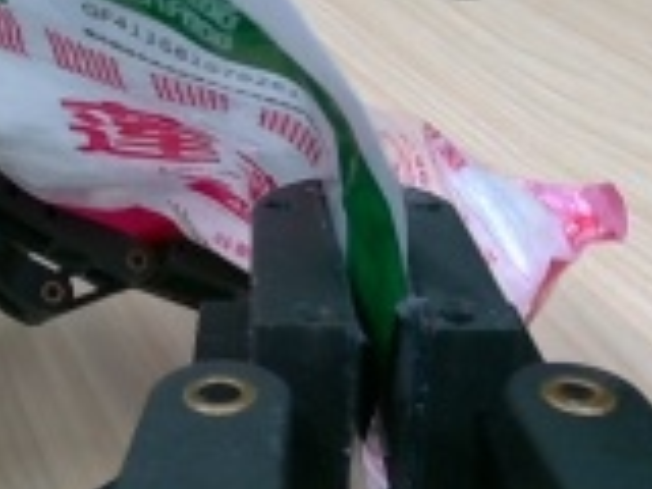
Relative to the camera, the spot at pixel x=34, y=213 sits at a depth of 197 mm.
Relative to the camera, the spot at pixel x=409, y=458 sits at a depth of 81 mm.
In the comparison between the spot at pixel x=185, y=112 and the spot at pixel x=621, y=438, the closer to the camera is the spot at pixel x=621, y=438.
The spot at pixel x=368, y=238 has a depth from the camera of 92 mm.
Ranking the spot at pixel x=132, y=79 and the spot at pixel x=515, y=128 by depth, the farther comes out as the spot at pixel x=515, y=128.
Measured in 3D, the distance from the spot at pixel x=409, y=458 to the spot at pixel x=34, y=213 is 140 mm.
